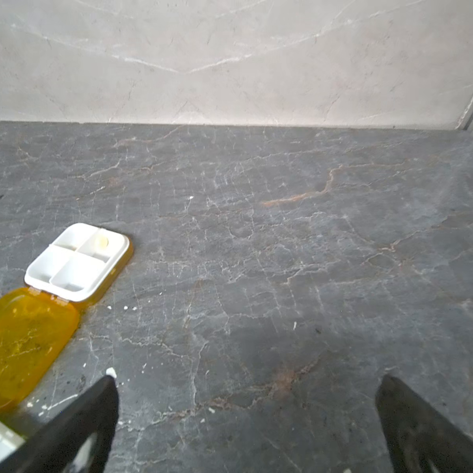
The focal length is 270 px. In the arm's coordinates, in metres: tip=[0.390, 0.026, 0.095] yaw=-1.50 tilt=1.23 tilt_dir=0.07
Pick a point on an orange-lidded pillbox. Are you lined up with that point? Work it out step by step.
Orange-lidded pillbox: at (77, 263)
Spot straight below the gripper: (256, 437)
Offset right in the picture ≈ -0.150 m
Offset up in the picture ≈ 0.109 m
Picture right, in the arm's axes = (cos(yaw), sin(yaw)) = (cos(-1.50), sin(-1.50)) = (0.071, -0.997)
Picture up, in the arm's axes = (-sin(yaw), cos(yaw)) = (0.997, 0.071)
Move = offset right × picture right + offset up × picture up = -0.150 × (0.071, -0.997) + 0.109 × (0.997, 0.071) = (0.098, 0.157) m
Target = tip + move = (0.390, 0.026) + (0.098, 0.157) = (0.488, 0.183) m
Distance to move = √(0.098² + 0.157²) = 0.185 m
Lined up (within 0.02 m)? 0.185 ≥ 0.02, so no
